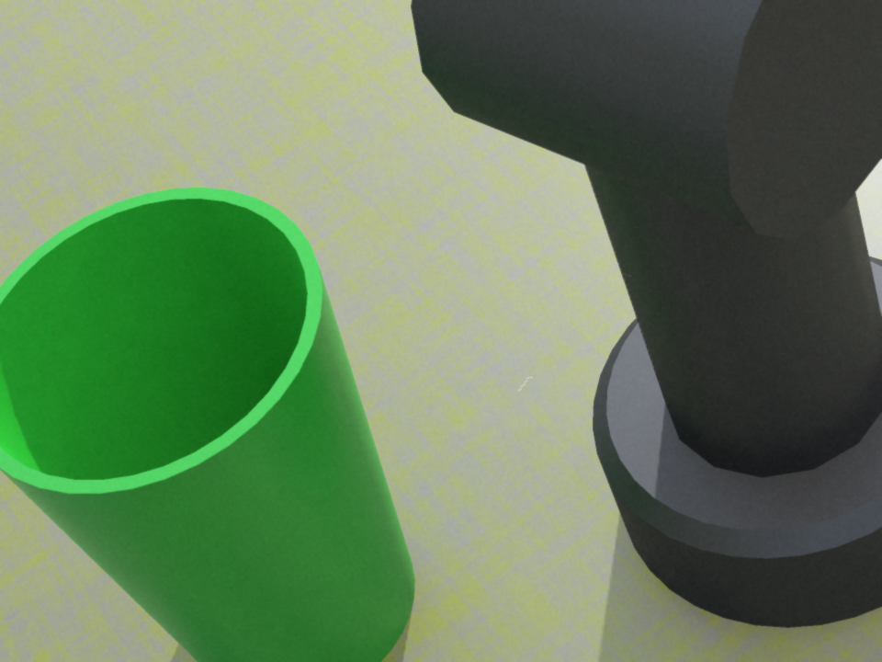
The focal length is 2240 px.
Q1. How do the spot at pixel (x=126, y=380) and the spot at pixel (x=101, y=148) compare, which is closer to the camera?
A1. the spot at pixel (x=126, y=380)

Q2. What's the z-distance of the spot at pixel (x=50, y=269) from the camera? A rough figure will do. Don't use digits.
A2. forty-six centimetres

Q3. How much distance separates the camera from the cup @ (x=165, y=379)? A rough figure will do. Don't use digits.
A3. forty-nine centimetres

